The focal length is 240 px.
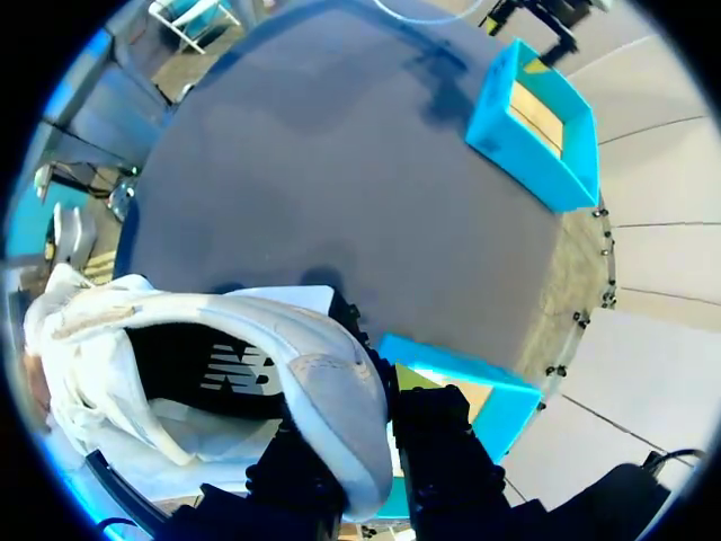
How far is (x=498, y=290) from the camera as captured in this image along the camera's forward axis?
444 millimetres

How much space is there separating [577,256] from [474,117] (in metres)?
1.842

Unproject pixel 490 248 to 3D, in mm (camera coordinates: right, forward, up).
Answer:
(226, 432, 57)

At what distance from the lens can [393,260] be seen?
400 mm

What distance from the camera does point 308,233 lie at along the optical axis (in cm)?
37.2

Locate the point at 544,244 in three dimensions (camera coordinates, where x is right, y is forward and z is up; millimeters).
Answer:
(401, 462, 80)

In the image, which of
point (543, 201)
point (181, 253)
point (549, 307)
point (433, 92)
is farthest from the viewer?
point (549, 307)

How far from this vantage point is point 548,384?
1516 millimetres

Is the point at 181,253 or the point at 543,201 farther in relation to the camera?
the point at 543,201

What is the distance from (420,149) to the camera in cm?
39.4

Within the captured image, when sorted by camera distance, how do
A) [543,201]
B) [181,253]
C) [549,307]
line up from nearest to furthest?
[181,253] < [543,201] < [549,307]

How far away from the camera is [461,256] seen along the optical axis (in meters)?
0.422

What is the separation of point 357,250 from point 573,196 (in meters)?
0.469

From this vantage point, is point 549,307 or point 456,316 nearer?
point 456,316

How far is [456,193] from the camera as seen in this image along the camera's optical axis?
1.351 feet

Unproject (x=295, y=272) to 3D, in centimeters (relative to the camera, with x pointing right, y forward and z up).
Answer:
(-13.3, 37.4, 0.8)

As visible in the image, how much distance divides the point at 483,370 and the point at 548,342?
64.47 inches

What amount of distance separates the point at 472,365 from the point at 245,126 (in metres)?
0.611

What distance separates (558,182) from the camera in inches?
13.74

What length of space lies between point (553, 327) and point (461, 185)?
1.719 metres

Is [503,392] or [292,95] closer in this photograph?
[292,95]

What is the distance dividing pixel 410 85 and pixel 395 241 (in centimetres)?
35.1

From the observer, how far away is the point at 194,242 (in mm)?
335
